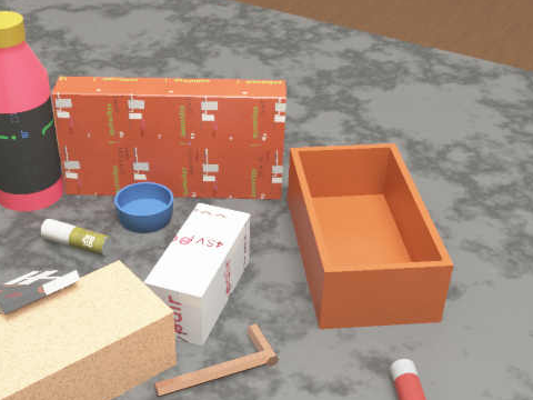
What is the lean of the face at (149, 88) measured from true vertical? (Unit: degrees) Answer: ~90 degrees
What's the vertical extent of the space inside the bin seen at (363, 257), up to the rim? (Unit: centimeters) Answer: ~4.1 cm
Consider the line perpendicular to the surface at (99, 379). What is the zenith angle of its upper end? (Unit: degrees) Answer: ~90 degrees
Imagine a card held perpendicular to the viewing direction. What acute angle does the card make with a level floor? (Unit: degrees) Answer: ~55 degrees
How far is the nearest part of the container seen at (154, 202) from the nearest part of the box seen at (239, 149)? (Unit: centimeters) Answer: ~0.6 cm
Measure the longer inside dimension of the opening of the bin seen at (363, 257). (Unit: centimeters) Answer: ~13.0 cm
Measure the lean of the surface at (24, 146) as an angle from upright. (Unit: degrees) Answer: ~0 degrees
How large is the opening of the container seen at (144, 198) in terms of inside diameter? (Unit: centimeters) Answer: ~3.9 cm
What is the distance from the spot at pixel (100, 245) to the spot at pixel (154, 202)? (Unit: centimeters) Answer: ~6.9 cm
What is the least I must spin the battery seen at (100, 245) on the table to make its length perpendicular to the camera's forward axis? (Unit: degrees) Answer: ~22 degrees
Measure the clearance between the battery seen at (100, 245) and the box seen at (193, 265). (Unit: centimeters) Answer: ~5.7 cm
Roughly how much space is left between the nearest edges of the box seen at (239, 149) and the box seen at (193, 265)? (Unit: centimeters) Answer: ~6.4 cm
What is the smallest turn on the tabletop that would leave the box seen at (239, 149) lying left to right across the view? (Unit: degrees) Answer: ~0 degrees
